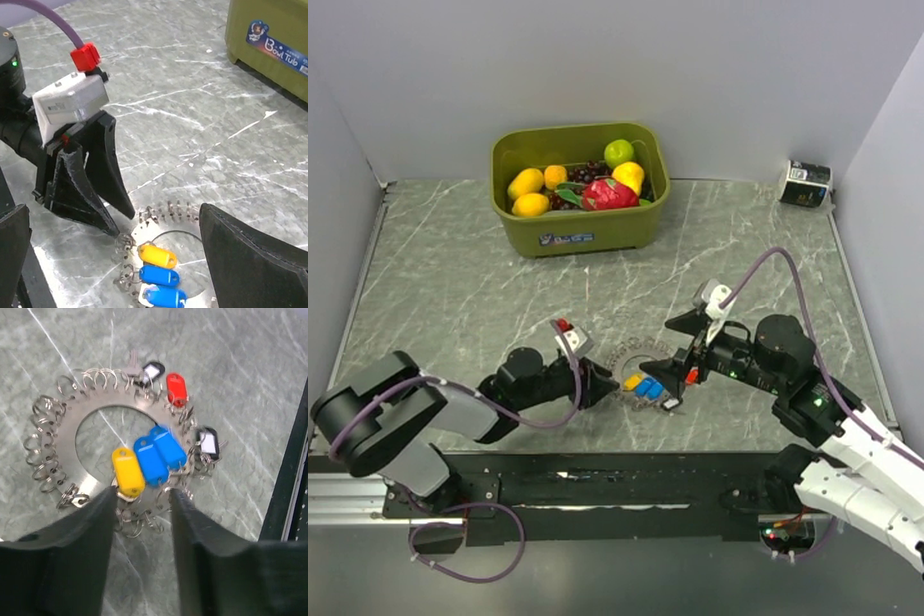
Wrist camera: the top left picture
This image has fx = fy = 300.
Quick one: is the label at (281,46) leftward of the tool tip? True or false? false
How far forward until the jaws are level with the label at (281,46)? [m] 0.329
